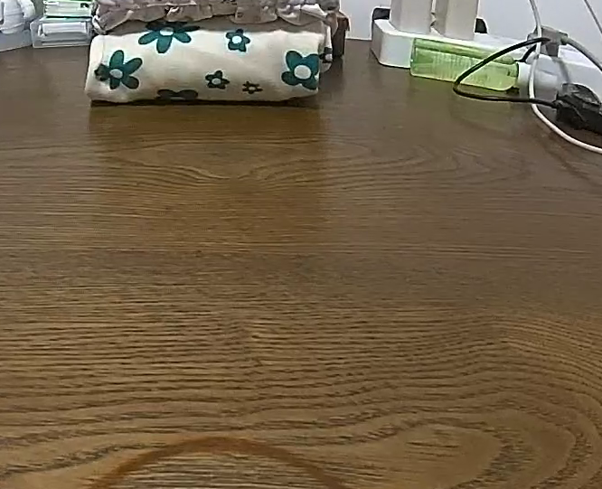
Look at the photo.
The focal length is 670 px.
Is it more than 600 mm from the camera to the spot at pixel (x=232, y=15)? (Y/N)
N.
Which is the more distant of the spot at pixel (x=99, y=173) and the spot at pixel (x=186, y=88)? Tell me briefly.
The spot at pixel (x=186, y=88) is farther.
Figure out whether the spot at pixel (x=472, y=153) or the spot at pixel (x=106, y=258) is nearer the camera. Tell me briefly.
I'd say the spot at pixel (x=106, y=258).
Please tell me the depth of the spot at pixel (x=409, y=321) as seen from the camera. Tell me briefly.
Around 238 mm.
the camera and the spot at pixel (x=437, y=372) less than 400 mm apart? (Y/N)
Y.
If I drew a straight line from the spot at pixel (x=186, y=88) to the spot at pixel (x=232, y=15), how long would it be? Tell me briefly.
It's about 54 mm.
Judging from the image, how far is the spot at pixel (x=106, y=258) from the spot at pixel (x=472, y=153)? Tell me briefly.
Straight line: 238 mm.
